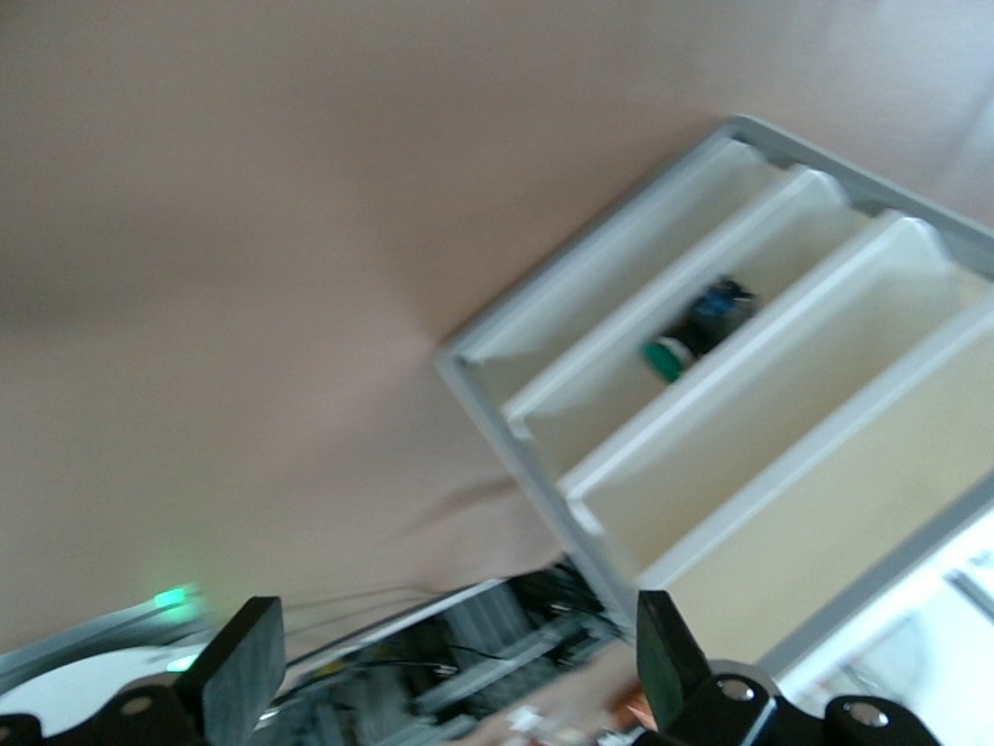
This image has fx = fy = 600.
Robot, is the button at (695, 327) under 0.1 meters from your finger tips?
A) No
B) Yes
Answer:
A)
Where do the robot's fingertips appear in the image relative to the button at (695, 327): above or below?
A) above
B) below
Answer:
B)
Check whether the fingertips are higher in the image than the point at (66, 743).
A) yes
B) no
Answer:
A)
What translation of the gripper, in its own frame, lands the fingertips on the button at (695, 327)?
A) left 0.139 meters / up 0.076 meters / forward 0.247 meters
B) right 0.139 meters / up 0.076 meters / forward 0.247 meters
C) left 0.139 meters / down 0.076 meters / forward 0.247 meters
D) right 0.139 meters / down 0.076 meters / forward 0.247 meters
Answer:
B)
